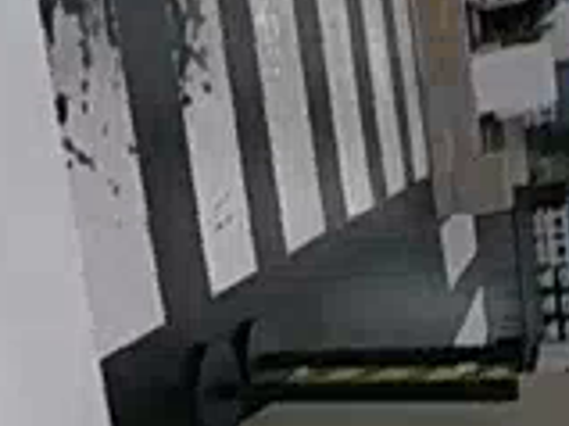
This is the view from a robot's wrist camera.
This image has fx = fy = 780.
Depth estimate for the spot at (456, 73), please. No need to be exact. About 733 cm
Distance of the spot at (230, 227) from the lens? No need to be exact. About 273 cm
How much farther than the spot at (191, 170) is the spot at (441, 213) from the camera? No need to be exact. About 410 cm
Distance of the spot at (560, 413) from the lens? No need to be exact. About 255 cm
between the spot at (137, 105) and the spot at (23, 51) which is further from camera The spot at (137, 105)
Report the point-to-point distance between the spot at (191, 170) and the spot at (560, 413). No need to be exact. About 137 cm
In three-dimensional space, how far apart are the spot at (23, 51) and the spot at (230, 227)? No need to be exact. About 218 cm
So how far is the spot at (137, 105) from the spot at (456, 73)? No need to be exact. About 553 cm
